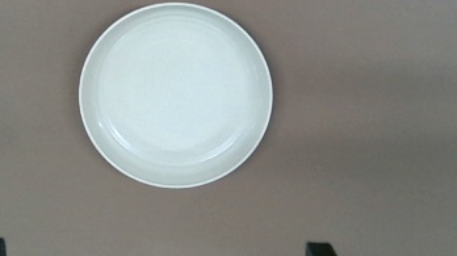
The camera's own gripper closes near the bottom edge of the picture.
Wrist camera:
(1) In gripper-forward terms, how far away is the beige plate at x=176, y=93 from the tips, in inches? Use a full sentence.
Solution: In the gripper's forward direction, the gap from the tips to the beige plate measures 14.9 inches.
